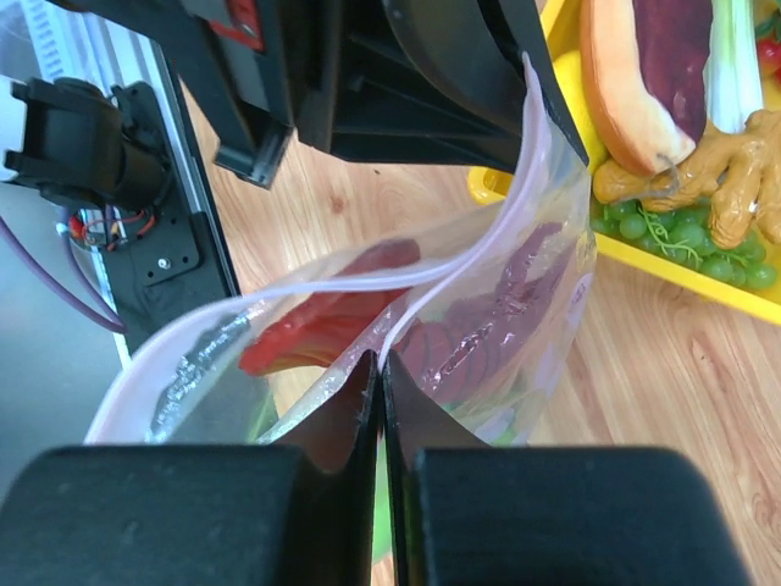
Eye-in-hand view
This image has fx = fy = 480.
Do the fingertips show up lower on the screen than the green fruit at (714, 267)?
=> Yes
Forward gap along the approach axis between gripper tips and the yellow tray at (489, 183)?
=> About 21 cm
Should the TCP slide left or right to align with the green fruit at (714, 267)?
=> Right
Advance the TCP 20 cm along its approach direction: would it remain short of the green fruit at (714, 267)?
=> No
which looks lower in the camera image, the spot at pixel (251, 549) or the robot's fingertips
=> The spot at pixel (251, 549)
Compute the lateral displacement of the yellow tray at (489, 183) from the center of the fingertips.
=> Right 8 cm
